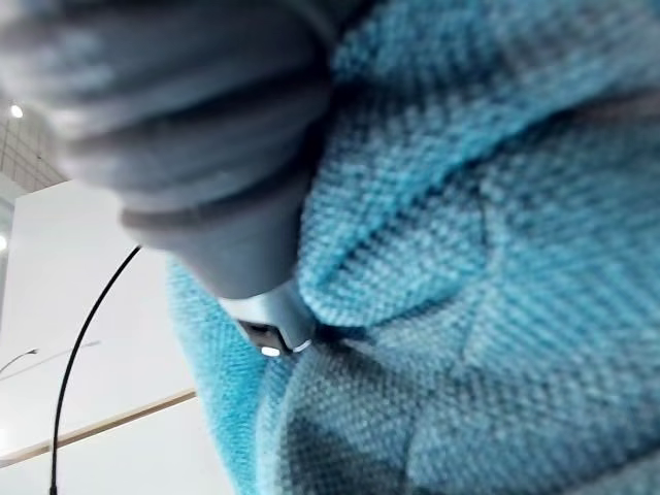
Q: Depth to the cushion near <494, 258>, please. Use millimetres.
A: 53 millimetres.
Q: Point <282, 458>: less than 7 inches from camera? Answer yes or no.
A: Yes.
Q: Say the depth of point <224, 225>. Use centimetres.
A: 6.3 centimetres.
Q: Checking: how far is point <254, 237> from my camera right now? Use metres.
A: 0.065 metres.
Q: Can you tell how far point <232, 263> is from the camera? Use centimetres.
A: 6.9 centimetres.
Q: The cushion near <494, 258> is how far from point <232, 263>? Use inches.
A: 2.0 inches.
